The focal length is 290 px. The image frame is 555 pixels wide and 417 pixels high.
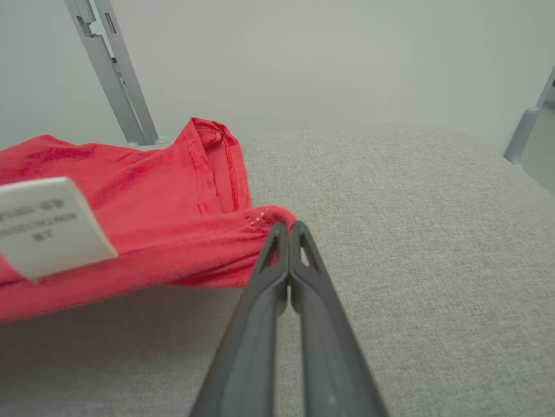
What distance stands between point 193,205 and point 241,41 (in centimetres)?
47.0

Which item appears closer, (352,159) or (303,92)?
(352,159)

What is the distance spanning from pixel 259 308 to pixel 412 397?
0.130 m

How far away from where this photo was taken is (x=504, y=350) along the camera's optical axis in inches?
6.25

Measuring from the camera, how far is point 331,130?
1.310 ft

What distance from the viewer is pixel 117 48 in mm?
564

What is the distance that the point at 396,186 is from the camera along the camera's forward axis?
275 mm

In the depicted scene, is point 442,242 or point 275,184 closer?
point 442,242

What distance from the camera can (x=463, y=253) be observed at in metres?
0.211

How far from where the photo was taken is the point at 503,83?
65.9 cm

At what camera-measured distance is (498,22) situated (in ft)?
1.882

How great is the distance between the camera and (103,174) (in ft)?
0.948

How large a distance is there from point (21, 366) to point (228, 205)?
17.2cm

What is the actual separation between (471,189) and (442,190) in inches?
1.17

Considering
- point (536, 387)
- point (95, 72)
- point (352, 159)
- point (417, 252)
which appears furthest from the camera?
point (95, 72)

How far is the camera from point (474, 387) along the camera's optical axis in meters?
0.146

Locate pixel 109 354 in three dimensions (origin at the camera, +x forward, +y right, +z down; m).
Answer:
(0.166, -0.099, 0.086)

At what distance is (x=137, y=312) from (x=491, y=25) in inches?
31.90

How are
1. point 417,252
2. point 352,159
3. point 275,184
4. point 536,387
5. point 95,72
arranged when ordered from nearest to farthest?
point 536,387, point 417,252, point 275,184, point 352,159, point 95,72

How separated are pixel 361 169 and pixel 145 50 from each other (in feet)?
1.725

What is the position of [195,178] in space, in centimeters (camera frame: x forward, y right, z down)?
(27.6, -7.9, -2.9)

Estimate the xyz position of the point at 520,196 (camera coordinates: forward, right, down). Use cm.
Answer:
(26.6, 23.3, -1.2)

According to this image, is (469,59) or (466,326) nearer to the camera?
(466,326)
